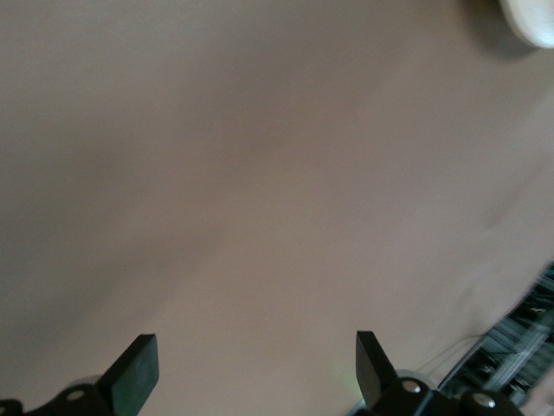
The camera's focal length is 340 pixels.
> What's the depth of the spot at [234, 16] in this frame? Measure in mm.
254 millimeters
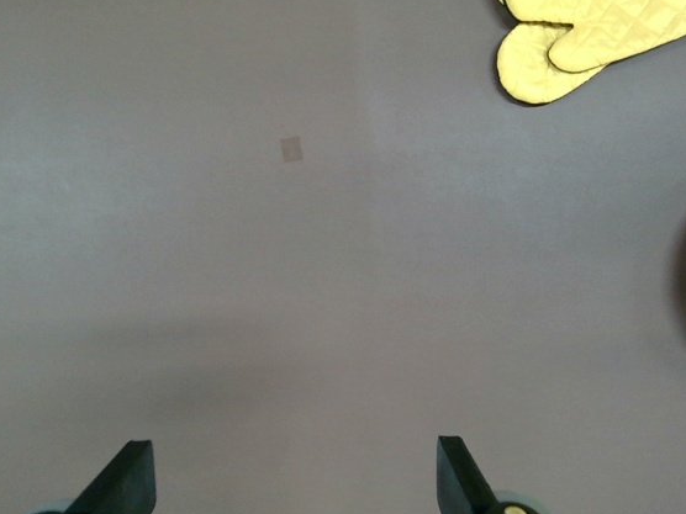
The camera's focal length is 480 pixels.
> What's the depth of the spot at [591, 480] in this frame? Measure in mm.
629 millimeters
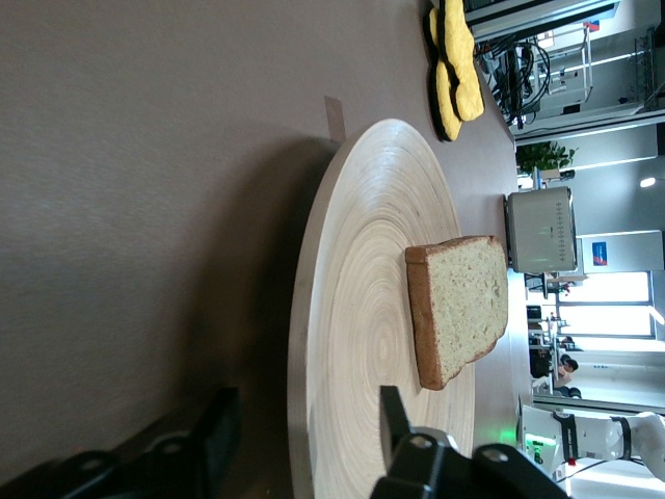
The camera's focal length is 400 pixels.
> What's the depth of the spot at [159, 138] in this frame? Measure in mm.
141 millimeters
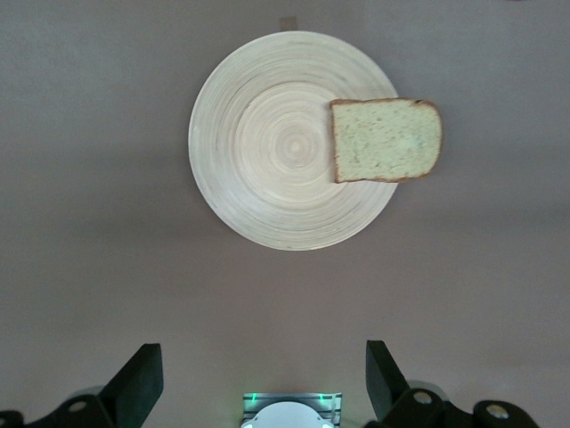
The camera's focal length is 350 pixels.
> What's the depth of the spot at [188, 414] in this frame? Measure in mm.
689 millimeters
